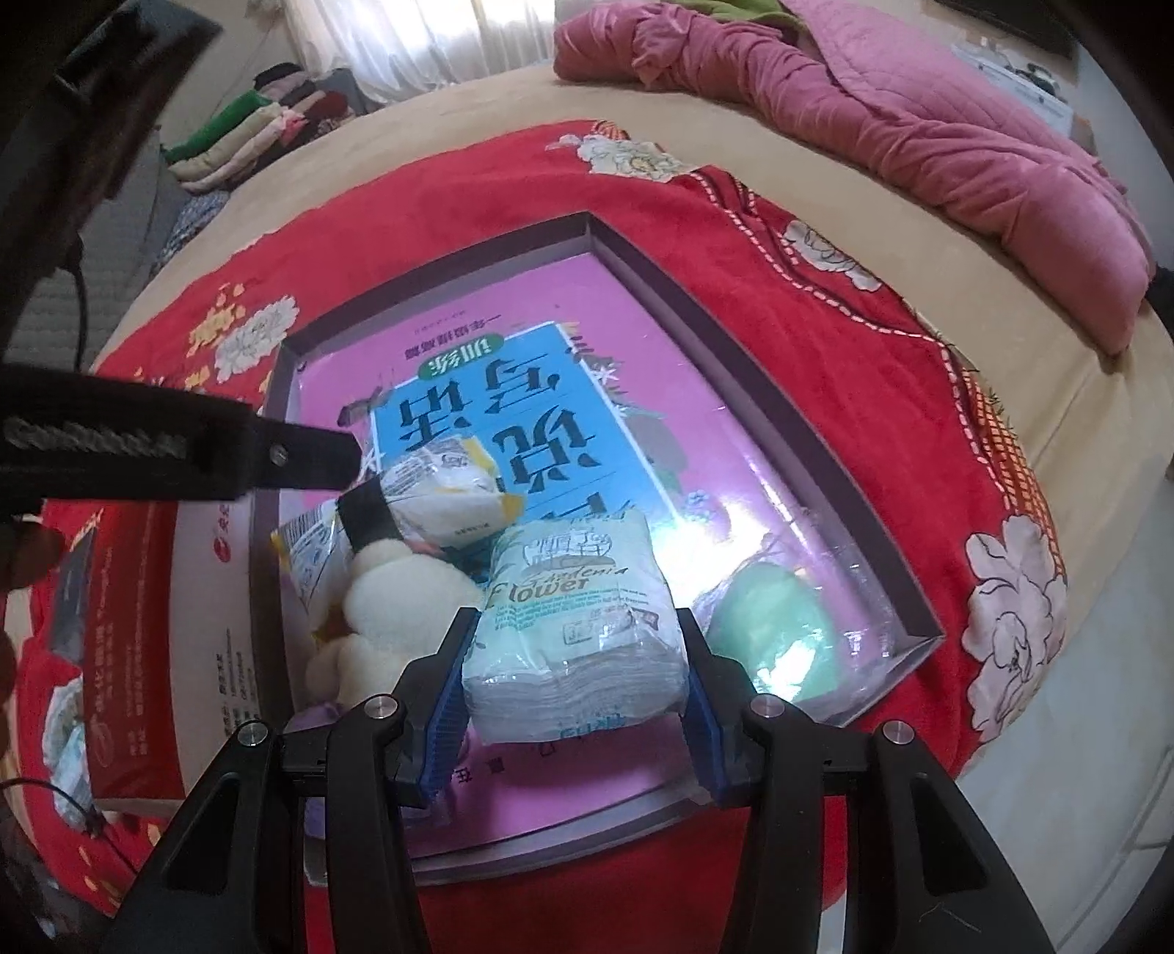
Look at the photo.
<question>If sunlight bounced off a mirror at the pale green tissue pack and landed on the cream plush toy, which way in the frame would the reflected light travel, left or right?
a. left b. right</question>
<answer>a</answer>
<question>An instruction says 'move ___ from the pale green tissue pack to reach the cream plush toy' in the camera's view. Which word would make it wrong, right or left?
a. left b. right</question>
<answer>b</answer>
